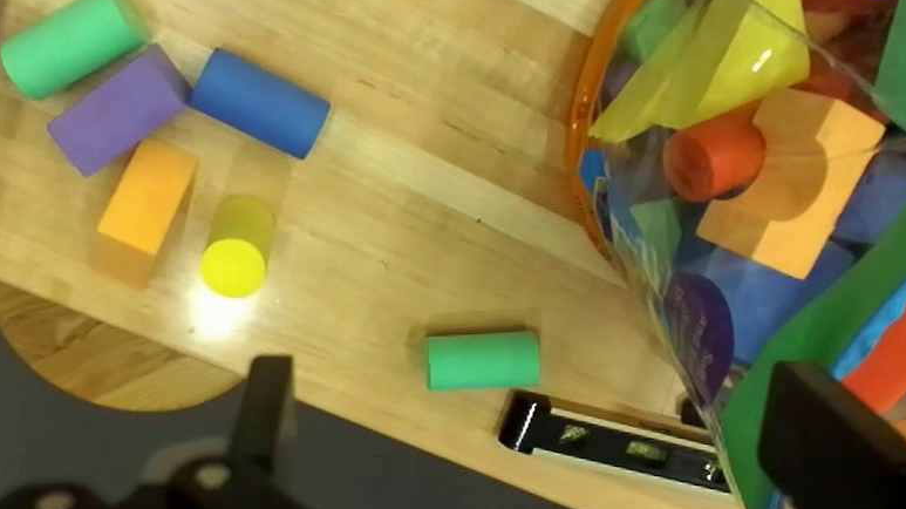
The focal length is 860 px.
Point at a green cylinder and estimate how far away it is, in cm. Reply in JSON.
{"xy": [94, 29], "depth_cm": 47.4}
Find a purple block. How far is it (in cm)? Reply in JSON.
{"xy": [135, 102], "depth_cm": 49.1}
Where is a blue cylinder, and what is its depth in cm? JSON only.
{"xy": [245, 96], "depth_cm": 48.3}
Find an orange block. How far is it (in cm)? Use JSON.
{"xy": [156, 182], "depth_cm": 52.2}
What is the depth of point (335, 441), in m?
1.781
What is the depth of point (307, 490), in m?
1.825
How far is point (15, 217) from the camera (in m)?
0.554
